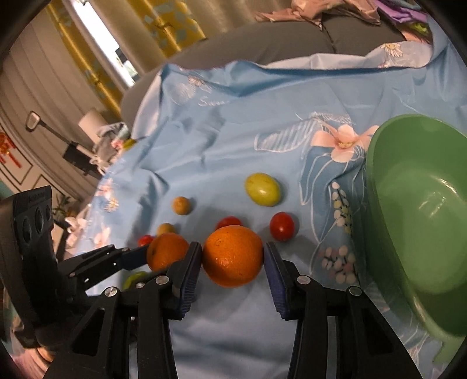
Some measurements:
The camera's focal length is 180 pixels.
Judging by true size rather than image size, which is smaller: the yellow-green fruit located at (261, 187) or the red fruit located at (281, 225)?
the red fruit
Which direction on screen, down or up, brings the blue floral cloth located at (218, 126) to the yellow-green fruit located at (261, 187)?
down
So to get the yellow-green fruit located at (261, 187) to the blue floral cloth located at (218, 126), are we moving it closer to the camera or farther from the camera?
farther
From the camera's point of view, does the blue floral cloth located at (218, 126) need to move closer or farther to get to the red fruit located at (281, 225)?
closer
